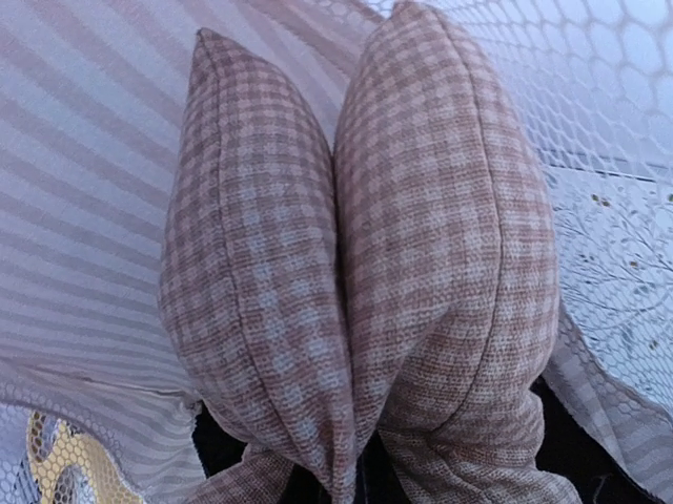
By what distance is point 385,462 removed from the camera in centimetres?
7.0

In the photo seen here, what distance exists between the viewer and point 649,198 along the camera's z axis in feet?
0.809

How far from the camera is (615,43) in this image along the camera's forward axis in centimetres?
20.4

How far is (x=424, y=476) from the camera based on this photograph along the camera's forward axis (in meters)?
0.063

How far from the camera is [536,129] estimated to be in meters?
0.324
